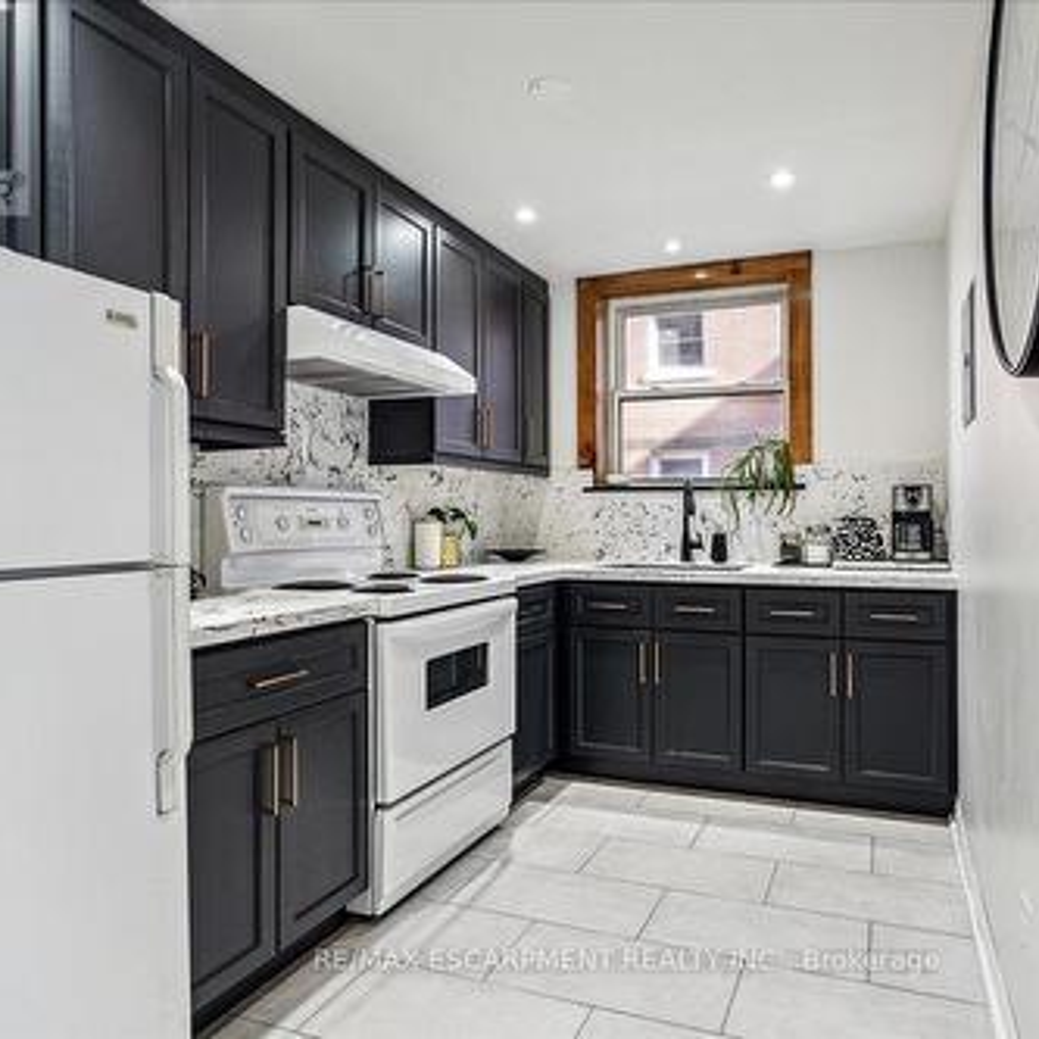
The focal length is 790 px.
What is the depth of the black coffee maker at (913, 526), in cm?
357.6
